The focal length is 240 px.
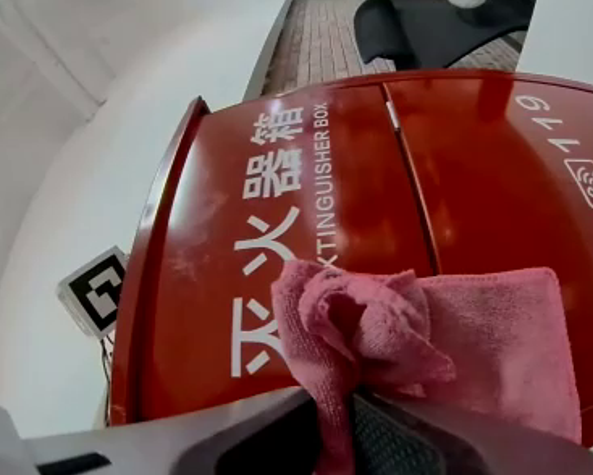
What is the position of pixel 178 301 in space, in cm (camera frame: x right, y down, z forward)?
(-7.9, 4.1, 15.4)

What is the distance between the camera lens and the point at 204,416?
2.78 inches

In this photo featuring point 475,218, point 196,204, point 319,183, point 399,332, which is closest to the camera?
point 399,332

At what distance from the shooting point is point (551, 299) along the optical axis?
0.088m

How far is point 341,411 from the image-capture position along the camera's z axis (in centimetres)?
8.5

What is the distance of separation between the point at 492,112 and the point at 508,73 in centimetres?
9.5

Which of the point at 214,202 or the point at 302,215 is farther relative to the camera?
the point at 214,202

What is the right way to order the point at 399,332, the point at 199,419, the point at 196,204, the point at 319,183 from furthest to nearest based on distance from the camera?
1. the point at 196,204
2. the point at 319,183
3. the point at 399,332
4. the point at 199,419

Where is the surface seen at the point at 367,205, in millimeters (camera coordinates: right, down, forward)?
(44, -20, 148)

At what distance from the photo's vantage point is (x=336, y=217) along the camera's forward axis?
15.0 centimetres

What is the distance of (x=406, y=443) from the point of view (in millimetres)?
53

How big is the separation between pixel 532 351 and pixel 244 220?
19.3 cm

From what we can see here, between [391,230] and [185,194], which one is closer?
[391,230]

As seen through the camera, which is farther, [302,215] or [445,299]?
[302,215]

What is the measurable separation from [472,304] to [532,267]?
0.047m

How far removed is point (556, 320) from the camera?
0.083m

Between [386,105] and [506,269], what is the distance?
0.165m

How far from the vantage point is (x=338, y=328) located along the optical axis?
0.319ft

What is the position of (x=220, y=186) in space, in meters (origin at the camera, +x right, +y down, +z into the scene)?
(-0.060, -0.040, 0.191)

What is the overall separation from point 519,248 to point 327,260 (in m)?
0.115

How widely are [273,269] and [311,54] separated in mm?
1464

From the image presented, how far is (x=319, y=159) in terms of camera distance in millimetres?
177

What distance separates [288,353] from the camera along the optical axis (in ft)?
0.321
